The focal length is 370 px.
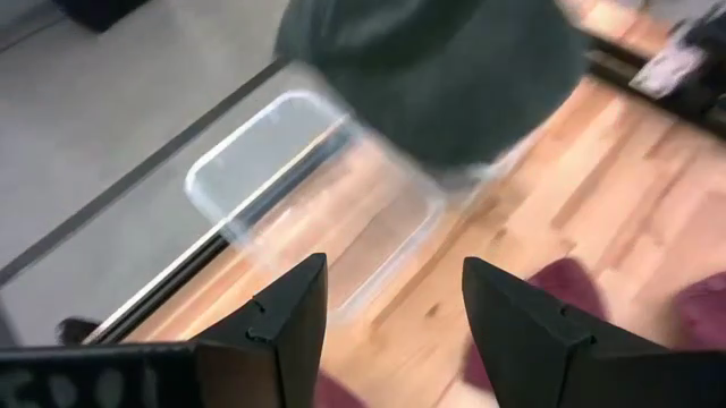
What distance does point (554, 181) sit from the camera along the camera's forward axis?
0.538 m

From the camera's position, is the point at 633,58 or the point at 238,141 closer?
the point at 238,141

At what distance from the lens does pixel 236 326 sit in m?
0.063

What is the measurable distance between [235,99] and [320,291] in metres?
1.982

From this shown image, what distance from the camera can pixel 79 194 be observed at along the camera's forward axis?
1.712 metres

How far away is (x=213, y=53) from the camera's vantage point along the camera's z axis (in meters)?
2.031

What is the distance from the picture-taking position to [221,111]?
6.045 ft

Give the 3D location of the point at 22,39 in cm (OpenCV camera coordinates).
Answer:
(-213.8, -104.9, 226.6)

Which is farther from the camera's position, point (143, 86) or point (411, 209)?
point (143, 86)

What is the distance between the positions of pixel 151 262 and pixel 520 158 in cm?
151.3

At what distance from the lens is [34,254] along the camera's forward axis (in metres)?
1.602

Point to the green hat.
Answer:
[442, 68]

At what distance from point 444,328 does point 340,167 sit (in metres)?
0.285

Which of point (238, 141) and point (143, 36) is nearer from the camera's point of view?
point (238, 141)

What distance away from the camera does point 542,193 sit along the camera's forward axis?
0.533 metres

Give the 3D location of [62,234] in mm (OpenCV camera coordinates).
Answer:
(-1359, 118, 1628)

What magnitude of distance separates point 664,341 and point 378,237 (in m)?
0.372

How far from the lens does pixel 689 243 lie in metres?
0.481
